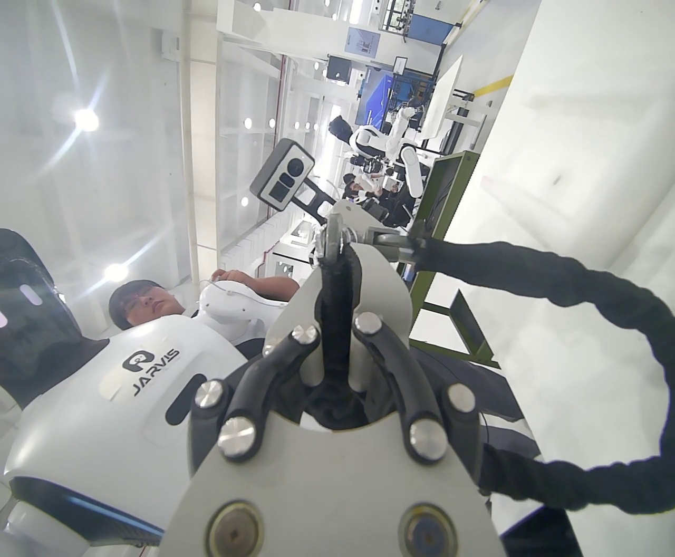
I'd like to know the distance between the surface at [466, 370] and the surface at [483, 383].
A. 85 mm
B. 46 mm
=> A
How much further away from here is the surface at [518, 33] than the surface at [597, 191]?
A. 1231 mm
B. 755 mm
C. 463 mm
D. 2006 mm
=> D
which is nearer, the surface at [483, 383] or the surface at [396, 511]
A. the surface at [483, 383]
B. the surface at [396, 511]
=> B
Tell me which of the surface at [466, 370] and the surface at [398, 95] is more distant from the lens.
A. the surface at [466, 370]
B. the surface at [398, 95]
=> B
